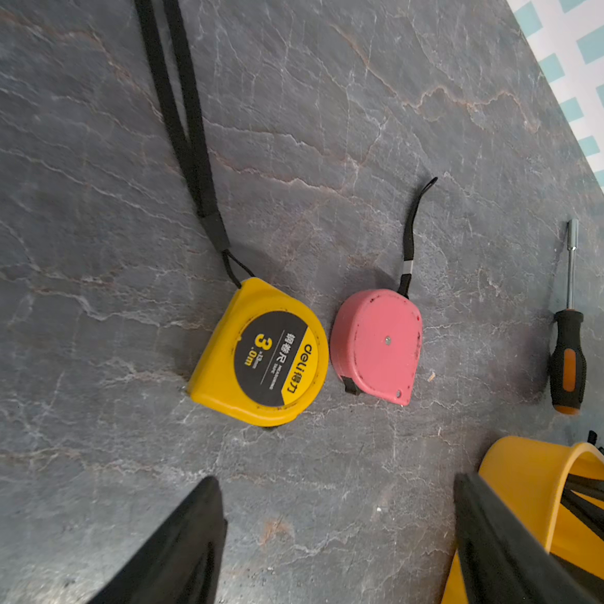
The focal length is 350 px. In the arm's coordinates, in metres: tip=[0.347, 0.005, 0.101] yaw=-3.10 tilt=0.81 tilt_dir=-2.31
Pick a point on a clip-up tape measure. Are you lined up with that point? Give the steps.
Clip-up tape measure: at (259, 374)
Where the gripper would land, going straight down: (225, 424)
Gap right in the picture ≈ 0.006 m
Gap up in the picture ≈ 0.025 m
Picture right, in the arm's axes = (cos(yaw), sin(yaw)) = (cos(-3.10), sin(-3.10)) = (-0.999, -0.042)
Picture up, in the arm's axes = (-sin(yaw), cos(yaw)) = (0.042, -0.999)
Move = gap right × picture right + gap up × picture up = 0.006 × (-0.999, -0.042) + 0.025 × (0.042, -0.999) = (-0.005, -0.025) m
Goal = tip + move = (0.347, 0.005) + (-0.005, -0.025) = (0.342, -0.020) m
Distance to move = √((-0.005)² + (-0.025)²) = 0.025 m
Lined up (within 0.02 m)? 0.025 ≥ 0.02, so no
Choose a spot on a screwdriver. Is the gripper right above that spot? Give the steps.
Screwdriver: at (566, 365)
Where the gripper would land, going straight down: (225, 424)
Gap right in the picture ≈ 0.327 m
Gap up in the picture ≈ 0.006 m
Picture right, in the arm's axes = (cos(yaw), sin(yaw)) = (cos(-3.10), sin(-3.10)) = (-0.999, -0.042)
Picture up, in the arm's axes = (-sin(yaw), cos(yaw)) = (0.042, -0.999)
Move = gap right × picture right + gap up × picture up = 0.327 × (-0.999, -0.042) + 0.006 × (0.042, -0.999) = (-0.326, -0.020) m
Goal = tip + move = (0.347, 0.005) + (-0.326, -0.020) = (0.021, -0.015) m
Distance to move = √((-0.326)² + (-0.020)²) = 0.327 m
Lined up (within 0.02 m)? 0.327 ≥ 0.02, so no
